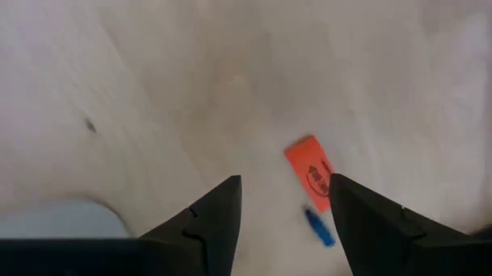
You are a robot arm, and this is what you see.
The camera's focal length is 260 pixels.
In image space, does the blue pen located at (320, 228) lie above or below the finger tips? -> below
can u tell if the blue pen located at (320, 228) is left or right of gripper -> right
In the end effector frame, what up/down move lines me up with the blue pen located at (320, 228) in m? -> down: 0.064
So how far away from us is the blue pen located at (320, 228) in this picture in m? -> 0.178
